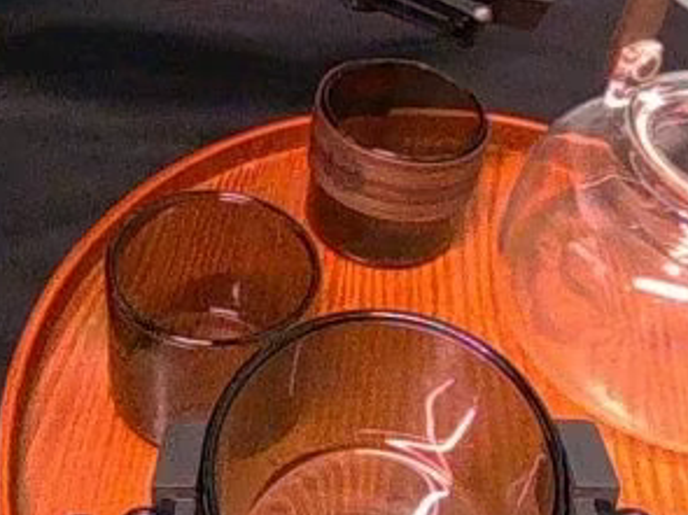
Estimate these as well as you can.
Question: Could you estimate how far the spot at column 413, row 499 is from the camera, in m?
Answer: 0.209 m.

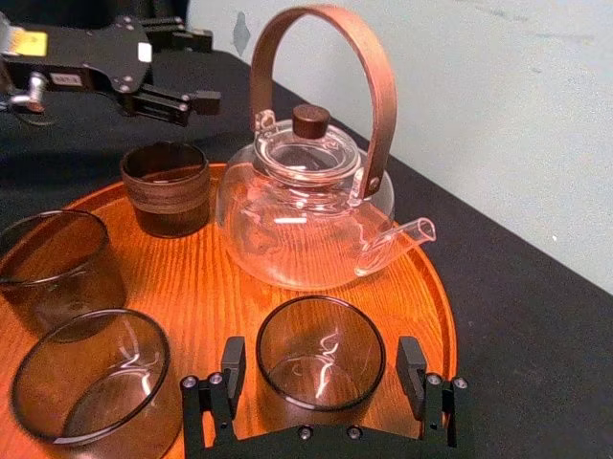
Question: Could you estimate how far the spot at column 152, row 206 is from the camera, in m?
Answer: 0.302 m.

